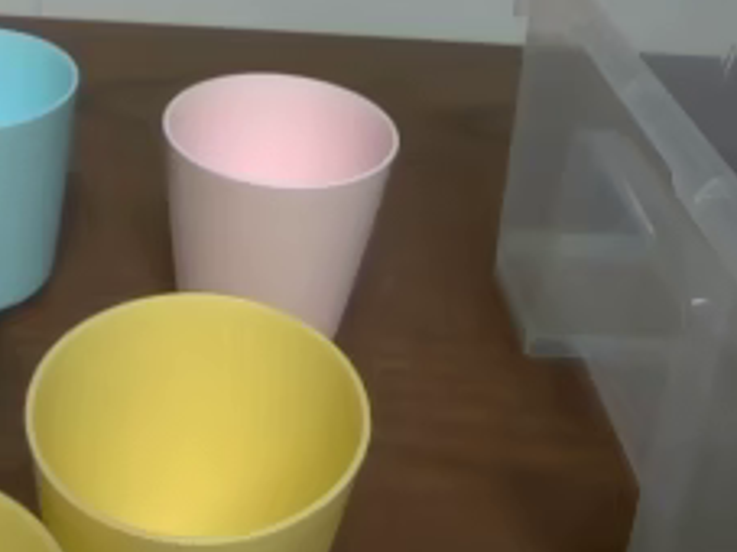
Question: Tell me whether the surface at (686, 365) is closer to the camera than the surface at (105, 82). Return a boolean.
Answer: True

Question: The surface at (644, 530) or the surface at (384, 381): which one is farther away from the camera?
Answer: The surface at (384, 381)

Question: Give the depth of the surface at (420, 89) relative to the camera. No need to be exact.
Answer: Roughly 22 inches

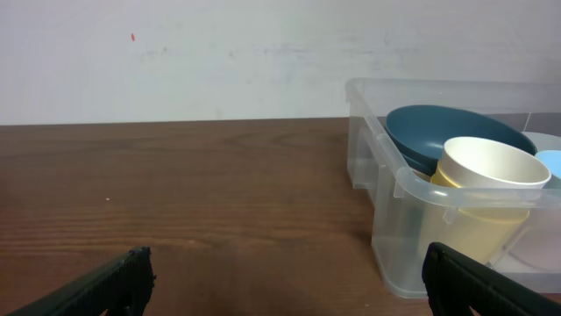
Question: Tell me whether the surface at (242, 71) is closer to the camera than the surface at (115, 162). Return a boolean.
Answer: False

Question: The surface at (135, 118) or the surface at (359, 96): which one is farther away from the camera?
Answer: The surface at (135, 118)

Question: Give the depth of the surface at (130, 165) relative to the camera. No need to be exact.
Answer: Roughly 18 inches

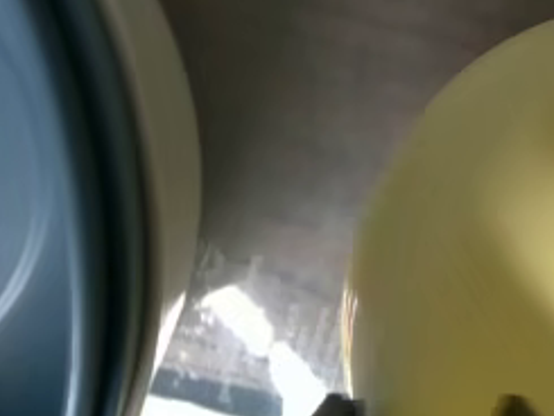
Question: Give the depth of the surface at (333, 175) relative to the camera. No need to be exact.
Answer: Roughly 7 inches

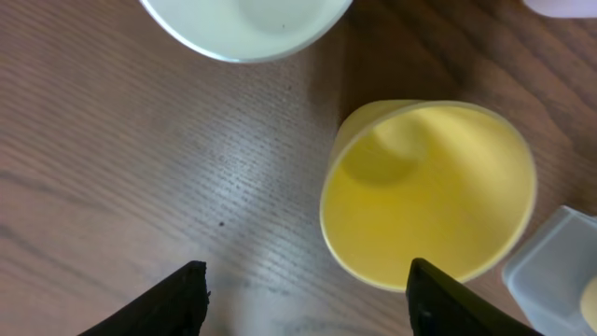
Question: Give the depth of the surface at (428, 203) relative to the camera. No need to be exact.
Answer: Roughly 6 inches

